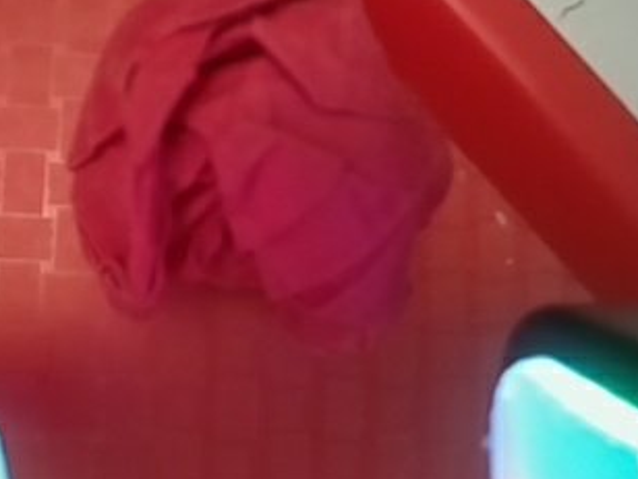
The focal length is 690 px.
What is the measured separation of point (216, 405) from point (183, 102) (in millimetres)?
60

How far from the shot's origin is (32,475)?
101 mm

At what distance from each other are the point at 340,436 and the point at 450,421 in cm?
1.8

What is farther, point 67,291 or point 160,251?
point 67,291

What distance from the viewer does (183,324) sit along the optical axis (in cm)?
10.6

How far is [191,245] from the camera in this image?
7.2 centimetres

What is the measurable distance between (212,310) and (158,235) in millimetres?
41

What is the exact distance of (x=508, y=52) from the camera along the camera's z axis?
10.1 centimetres

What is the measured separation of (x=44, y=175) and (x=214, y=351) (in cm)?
3.8

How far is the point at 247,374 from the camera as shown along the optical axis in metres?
0.108

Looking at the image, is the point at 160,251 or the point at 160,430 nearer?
the point at 160,251

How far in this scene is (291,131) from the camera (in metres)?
0.061

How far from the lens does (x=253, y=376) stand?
4.26 inches

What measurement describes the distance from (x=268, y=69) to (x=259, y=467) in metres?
0.070

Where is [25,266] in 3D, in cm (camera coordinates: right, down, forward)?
(-4.4, 0.4, 10.0)

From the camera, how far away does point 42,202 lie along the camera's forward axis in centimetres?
10.1

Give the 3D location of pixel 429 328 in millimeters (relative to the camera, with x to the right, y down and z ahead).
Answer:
(18, 14, 114)

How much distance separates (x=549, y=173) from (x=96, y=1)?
3.00 inches

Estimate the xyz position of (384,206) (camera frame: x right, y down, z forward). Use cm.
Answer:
(0.6, -0.3, 6.7)

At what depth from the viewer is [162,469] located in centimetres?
10.5

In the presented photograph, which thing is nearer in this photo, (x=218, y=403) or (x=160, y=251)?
(x=160, y=251)
